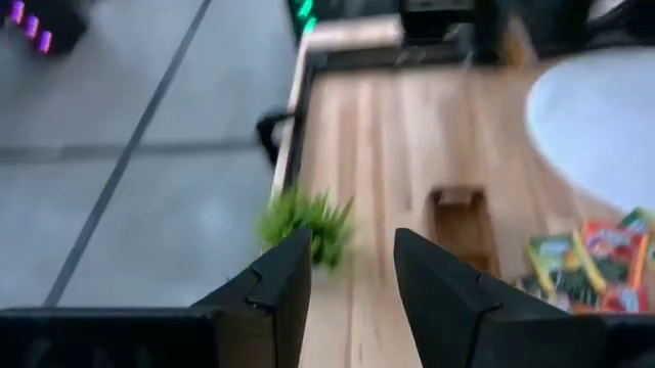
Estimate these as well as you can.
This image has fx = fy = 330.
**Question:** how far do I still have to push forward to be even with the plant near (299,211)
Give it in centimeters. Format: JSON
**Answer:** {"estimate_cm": 23.1}

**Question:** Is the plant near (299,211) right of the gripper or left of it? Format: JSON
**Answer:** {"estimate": "left"}

